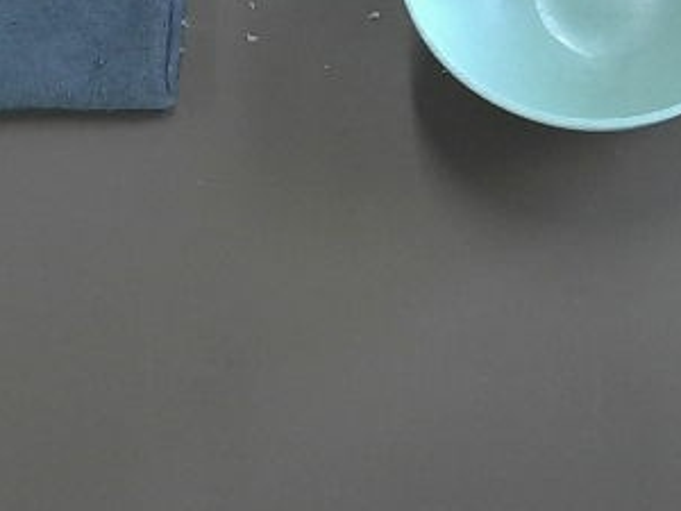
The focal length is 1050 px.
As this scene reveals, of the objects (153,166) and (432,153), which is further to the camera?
(153,166)

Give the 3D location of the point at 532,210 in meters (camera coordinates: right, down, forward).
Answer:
(0.069, -0.016, 0.372)

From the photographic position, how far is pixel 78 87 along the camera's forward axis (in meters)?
0.415

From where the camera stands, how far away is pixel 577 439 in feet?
1.178

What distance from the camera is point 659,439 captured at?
0.351 m

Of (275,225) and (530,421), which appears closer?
(530,421)

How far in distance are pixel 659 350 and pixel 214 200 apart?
0.570ft

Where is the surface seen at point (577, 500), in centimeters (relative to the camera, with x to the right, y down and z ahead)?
(8.0, 8.3, 35.7)

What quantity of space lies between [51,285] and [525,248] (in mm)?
183

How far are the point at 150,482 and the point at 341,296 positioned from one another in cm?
9.7

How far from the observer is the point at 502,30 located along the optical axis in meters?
0.362

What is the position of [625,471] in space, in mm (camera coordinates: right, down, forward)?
(96, 73, 353)

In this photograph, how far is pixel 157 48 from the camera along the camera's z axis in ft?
1.336

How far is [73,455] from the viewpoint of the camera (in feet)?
1.349

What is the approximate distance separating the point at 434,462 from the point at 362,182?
104mm

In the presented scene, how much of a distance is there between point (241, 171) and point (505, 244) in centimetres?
10.5

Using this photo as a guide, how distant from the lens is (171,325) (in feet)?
1.332

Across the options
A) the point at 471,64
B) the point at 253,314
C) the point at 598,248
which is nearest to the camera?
the point at 471,64

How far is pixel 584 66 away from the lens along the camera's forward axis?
361 mm

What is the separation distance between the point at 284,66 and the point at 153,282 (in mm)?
96

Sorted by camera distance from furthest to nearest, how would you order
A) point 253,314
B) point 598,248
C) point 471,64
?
1. point 253,314
2. point 598,248
3. point 471,64

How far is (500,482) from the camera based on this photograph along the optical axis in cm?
36.5
